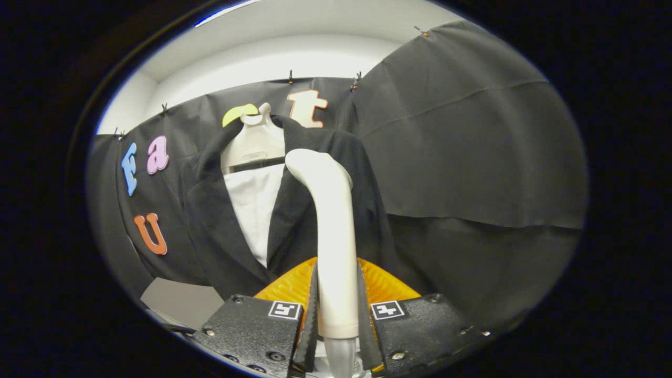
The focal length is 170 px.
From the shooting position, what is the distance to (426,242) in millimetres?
530

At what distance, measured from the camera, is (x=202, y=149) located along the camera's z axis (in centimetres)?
56.8

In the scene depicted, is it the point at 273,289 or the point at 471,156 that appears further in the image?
the point at 471,156

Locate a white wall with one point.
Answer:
[272, 58]

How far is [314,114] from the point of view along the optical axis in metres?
0.783

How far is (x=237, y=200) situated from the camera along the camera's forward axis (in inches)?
9.93

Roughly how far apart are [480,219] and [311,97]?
928mm

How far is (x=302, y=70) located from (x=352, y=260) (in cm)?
105.9

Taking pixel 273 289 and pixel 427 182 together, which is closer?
pixel 273 289

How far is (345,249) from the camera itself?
0.374 feet

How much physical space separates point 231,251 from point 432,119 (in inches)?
23.51

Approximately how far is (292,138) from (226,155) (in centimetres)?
13.5

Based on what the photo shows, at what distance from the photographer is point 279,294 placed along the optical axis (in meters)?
0.080

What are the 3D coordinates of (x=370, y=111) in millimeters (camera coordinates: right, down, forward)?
(133, -419, 666)

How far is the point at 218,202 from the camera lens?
0.230 metres

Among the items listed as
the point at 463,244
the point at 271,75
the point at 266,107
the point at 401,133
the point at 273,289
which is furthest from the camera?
the point at 271,75

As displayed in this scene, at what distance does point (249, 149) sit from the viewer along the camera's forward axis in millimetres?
269

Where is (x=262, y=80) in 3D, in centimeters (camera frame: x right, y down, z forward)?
(-41.9, -69.0, 62.3)
